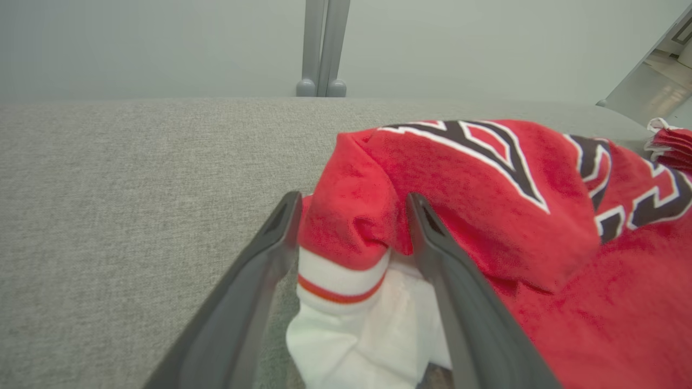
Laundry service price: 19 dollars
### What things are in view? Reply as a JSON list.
["red cloth with lettering", "gripper fingers", "grey textured surface", "pale grey panel", "folded red and white fabric"]

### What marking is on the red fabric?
black lettering outlined in white

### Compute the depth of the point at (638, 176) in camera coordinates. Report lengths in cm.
11.7

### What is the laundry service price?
19 dollars

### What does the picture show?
A gripper's two fingers are on either side of a bunched red and white cloth with black lettering, lying on a grey textured surface.

